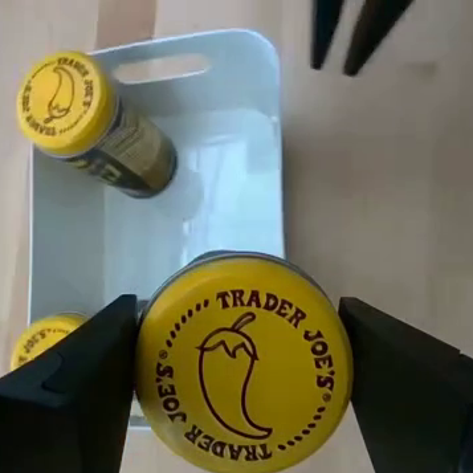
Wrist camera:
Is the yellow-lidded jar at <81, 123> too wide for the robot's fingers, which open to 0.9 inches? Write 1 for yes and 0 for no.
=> 1
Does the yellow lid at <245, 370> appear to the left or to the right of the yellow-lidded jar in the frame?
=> Right.
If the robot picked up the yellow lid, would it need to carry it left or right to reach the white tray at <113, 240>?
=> Left.
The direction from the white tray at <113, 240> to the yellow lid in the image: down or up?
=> Down.
